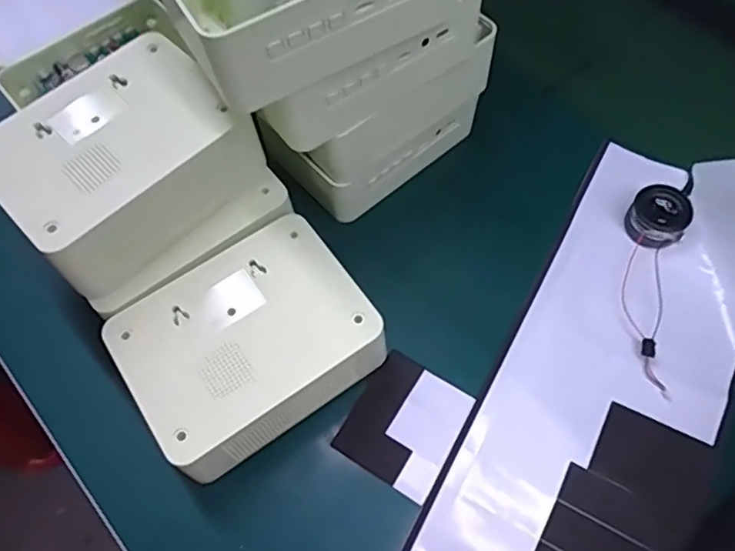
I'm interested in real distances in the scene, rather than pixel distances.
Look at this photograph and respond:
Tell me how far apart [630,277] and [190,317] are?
28.9cm

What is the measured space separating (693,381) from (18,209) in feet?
1.387

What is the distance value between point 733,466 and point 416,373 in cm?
19.2

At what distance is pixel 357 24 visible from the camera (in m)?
0.299

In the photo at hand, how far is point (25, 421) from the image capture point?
1.010 metres

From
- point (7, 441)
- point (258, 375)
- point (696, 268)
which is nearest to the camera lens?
point (258, 375)

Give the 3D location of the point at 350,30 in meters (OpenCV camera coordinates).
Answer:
(-0.008, -0.122, 0.299)

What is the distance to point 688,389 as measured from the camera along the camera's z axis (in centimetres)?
37.4

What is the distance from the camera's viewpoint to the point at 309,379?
1.090ft

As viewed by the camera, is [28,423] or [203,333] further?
[28,423]

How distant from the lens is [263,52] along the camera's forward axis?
0.280m

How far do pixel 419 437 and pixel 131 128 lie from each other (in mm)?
255

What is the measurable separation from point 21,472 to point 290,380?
96.1 centimetres

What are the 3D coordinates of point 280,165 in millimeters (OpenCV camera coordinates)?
(-56, -71, 388)

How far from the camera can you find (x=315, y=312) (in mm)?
350

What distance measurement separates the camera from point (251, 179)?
0.382 m

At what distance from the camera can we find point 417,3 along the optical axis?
1.015 feet

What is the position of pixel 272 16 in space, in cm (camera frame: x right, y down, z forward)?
(-4.3, -11.7, 27.2)

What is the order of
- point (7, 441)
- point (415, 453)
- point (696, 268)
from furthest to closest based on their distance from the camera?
point (7, 441) > point (696, 268) > point (415, 453)

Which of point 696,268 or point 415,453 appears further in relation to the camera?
point 696,268

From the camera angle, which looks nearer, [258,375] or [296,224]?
[258,375]

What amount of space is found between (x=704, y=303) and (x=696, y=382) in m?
0.055

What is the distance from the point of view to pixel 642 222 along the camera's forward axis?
1.391 ft
